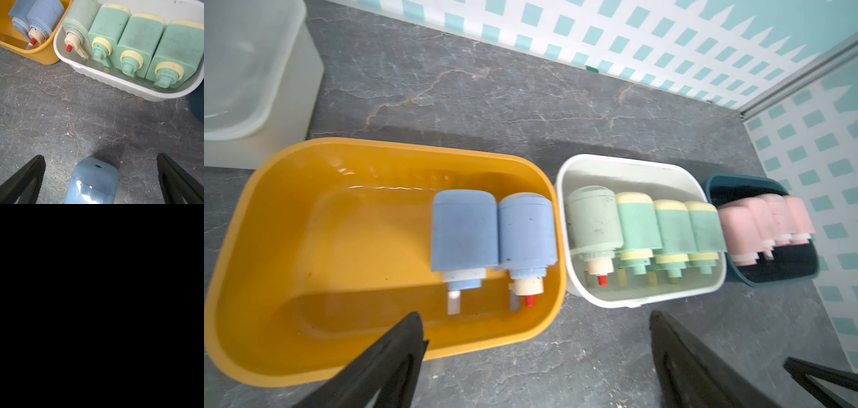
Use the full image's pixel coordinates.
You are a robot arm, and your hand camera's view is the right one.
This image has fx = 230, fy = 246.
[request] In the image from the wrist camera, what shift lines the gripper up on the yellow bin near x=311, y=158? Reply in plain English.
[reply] The horizontal and vertical correction to target the yellow bin near x=311, y=158 is 185 millimeters to the left and 30 millimeters up.
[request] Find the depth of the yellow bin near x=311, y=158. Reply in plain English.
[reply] The yellow bin near x=311, y=158 sits 189 millimeters from the camera.
